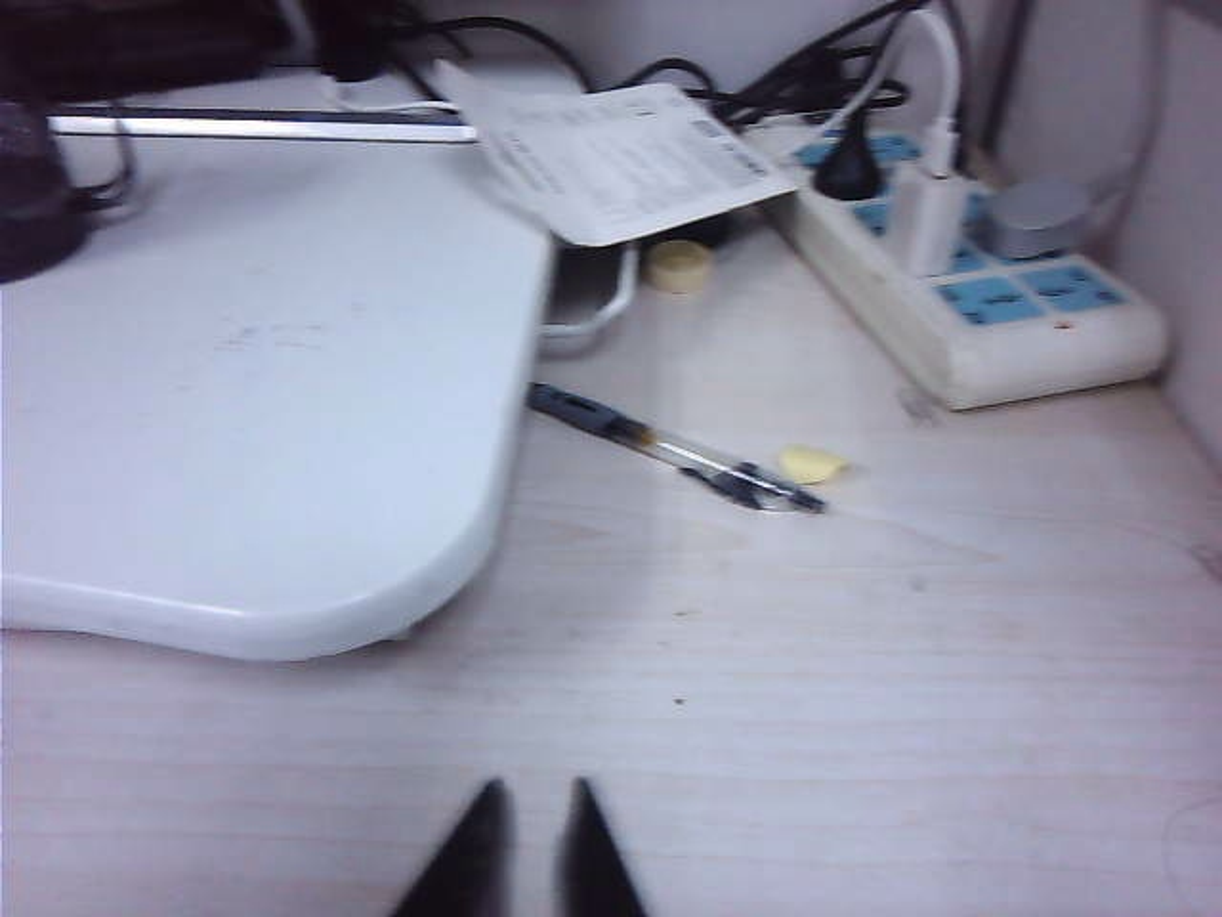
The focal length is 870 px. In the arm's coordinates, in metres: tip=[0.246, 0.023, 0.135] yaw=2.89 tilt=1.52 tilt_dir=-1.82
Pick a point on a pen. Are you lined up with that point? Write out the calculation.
Pen: pixel (671, 449)
Spot straight below the gripper: below the image
Offset right in the image ≈ 0.022 m
Offset up in the image ≈ 0.219 m
Image right, in the arm's axes = (cos(yaw), sin(yaw)) = (cos(2.89), sin(2.89)) = (-0.969, 0.249)
Image up, in the arm's axes = (-sin(yaw), cos(yaw)) = (-0.249, -0.969)
Move = offset right · image right + offset up · image up = 0.022 · (-0.969, 0.249) + 0.219 · (-0.249, -0.969) = (-0.076, -0.207) m
New position = tip + move = (0.246, 0.023) + (-0.076, -0.207) = (0.170, -0.184) m
Distance to move = √((-0.076)² + (-0.207)²) = 0.221 m
Lined up (within 0.02 m)? 0.221 ≥ 0.02, so no
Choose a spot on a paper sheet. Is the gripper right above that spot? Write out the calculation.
Paper sheet: pixel (611, 163)
Spot straight below the gripper: below the image
Offset right in the image ≈ -0.003 m
Offset up in the image ≈ 0.356 m
Image right, in the arm's axes = (cos(yaw), sin(yaw)) = (cos(2.89), sin(2.89)) = (-0.969, 0.249)
Image up, in the arm's axes = (-sin(yaw), cos(yaw)) = (-0.249, -0.969)
Move = offset right · image right + offset up · image up = -0.003 · (-0.969, 0.249) + 0.356 · (-0.249, -0.969) = (-0.086, -0.346) m
New position = tip + move = (0.246, 0.023) + (-0.086, -0.346) = (0.160, -0.323) m
Distance to move = √((-0.086)² + (-0.346)²) = 0.357 m
Lined up (within 0.02 m)? 0.357 ≥ 0.02, so no
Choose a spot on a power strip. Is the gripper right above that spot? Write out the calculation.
Power strip: pixel (974, 304)
Spot straight below the gripper: below the image
Offset right in the image ≈ 0.147 m
Offset up in the image ≈ 0.274 m
Image right, in the arm's axes = (cos(yaw), sin(yaw)) = (cos(2.89), sin(2.89)) = (-0.969, 0.249)
Image up, in the arm's axes = (-sin(yaw), cos(yaw)) = (-0.249, -0.969)
Move = offset right · image right + offset up · image up = 0.147 · (-0.969, 0.249) + 0.274 · (-0.249, -0.969) = (-0.211, -0.229) m
New position = tip + move = (0.246, 0.023) + (-0.211, -0.229) = (0.035, -0.206) m
Distance to move = √((-0.211)² + (-0.229)²) = 0.311 m
Lined up (within 0.02 m)? 0.311 ≥ 0.02, so no
